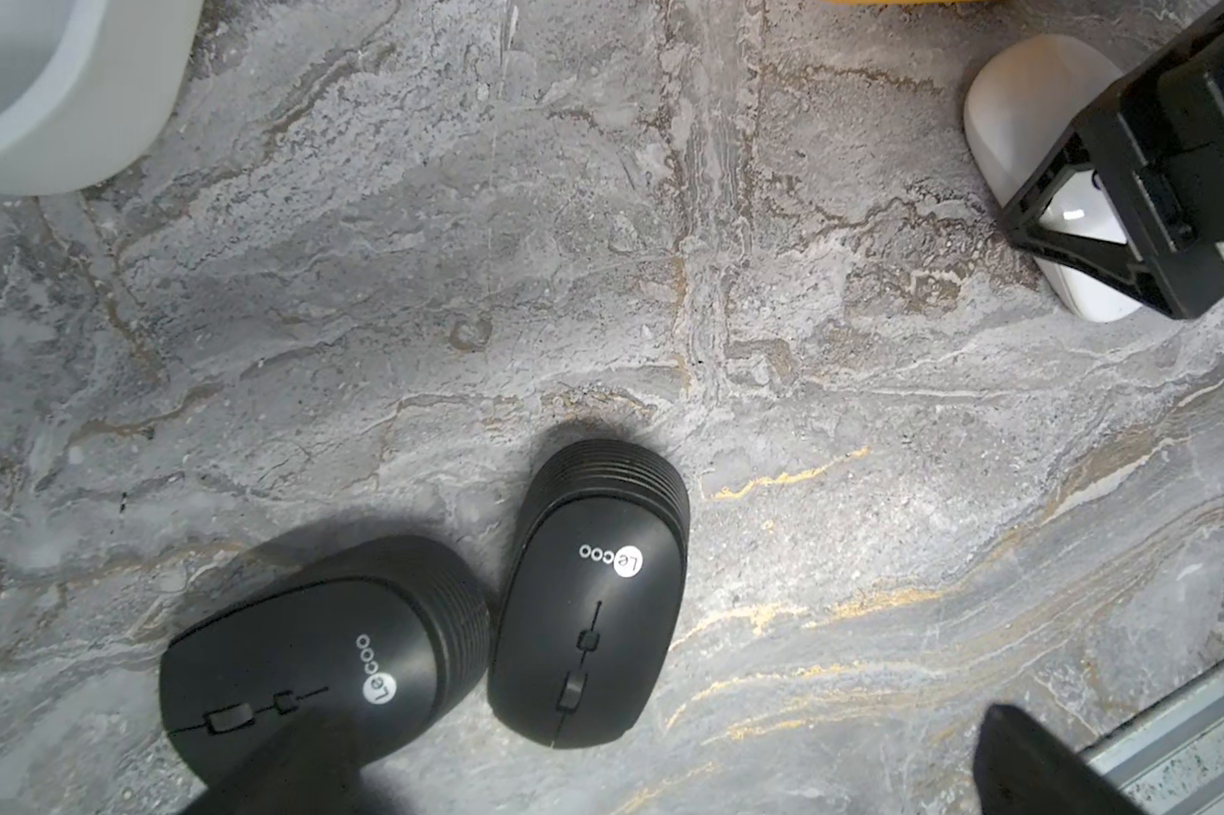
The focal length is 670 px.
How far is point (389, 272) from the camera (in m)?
0.224
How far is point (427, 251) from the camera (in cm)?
22.6
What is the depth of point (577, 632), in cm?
21.0
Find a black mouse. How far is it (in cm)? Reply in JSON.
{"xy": [595, 586], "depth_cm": 20.9}
